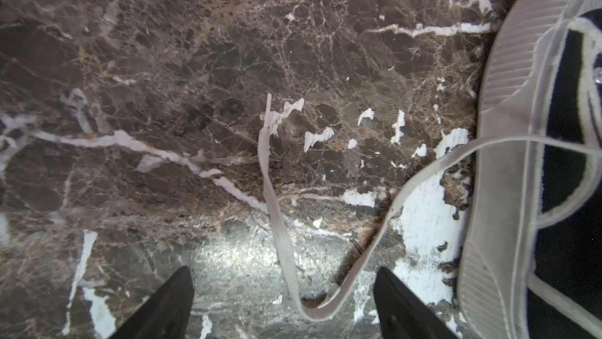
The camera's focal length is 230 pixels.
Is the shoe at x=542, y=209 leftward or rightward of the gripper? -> For the shoe at x=542, y=209, it's right.
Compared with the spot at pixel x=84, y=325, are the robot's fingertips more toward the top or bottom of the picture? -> The robot's fingertips are nearer the top of the picture than the spot at pixel x=84, y=325.
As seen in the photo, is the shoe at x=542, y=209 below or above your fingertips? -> In the photo, the shoe at x=542, y=209 is above the fingertips.
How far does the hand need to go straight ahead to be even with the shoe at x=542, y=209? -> Roughly 3.5 cm ahead of the tips.
